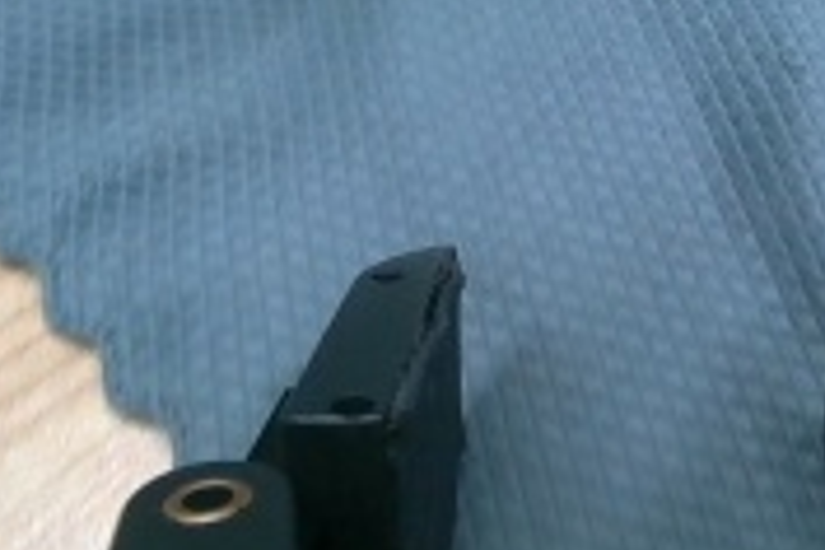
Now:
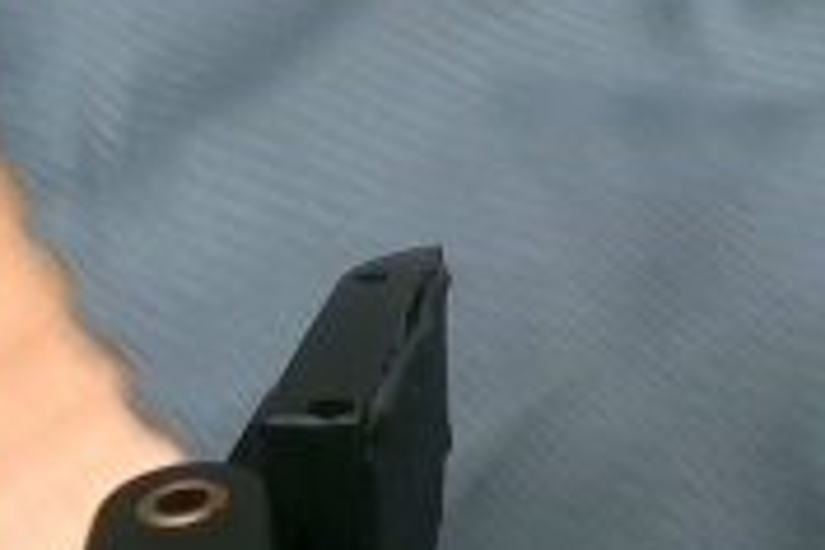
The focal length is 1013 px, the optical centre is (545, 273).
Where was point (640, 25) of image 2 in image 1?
out of view
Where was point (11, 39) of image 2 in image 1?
out of view
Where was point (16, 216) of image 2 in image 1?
out of view
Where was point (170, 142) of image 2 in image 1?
out of view
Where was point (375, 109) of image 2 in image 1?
out of view
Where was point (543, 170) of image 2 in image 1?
out of view
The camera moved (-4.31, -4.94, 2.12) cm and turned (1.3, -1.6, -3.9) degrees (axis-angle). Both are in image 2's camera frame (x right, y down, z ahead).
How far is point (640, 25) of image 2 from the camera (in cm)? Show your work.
Same point in image 1: out of view, so can't triangulate
Estimated depth ≈ 15.2 cm
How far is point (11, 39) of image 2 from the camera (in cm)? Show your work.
Same point in image 1: out of view, so can't triangulate
Estimated depth ≈ 15.0 cm
